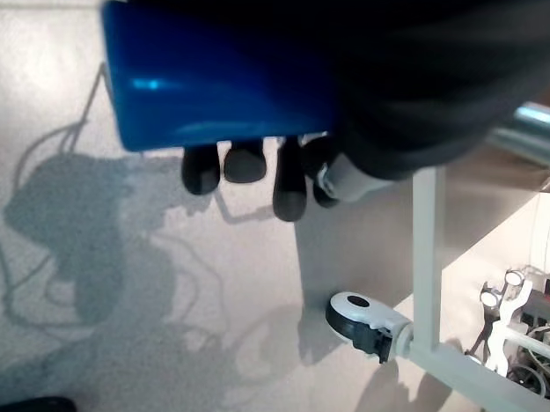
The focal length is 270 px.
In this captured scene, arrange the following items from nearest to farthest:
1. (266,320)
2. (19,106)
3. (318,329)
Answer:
(19,106) < (266,320) < (318,329)

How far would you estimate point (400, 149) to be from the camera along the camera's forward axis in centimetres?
7.5

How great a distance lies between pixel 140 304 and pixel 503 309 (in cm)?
118.6

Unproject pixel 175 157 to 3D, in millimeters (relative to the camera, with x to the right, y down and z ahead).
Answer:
(-128, -63, 362)

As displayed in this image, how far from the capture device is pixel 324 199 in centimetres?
13.0

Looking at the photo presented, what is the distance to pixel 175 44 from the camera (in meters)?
0.07

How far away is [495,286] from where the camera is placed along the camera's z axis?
3.275ft

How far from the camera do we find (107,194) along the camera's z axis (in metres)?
0.33

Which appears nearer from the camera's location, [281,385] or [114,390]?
[114,390]

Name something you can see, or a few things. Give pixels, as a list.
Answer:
- glossy blue handle [221,81]

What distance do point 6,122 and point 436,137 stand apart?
0.38 metres

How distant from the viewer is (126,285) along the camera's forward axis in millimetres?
345

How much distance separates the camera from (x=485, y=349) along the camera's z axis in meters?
0.97

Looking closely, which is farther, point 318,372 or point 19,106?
point 318,372

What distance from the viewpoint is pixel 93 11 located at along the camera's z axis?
31.2cm

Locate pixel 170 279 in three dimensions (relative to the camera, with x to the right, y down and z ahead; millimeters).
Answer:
(-142, 100, 371)

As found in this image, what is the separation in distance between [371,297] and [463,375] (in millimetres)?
237

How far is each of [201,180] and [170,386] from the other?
39.7cm
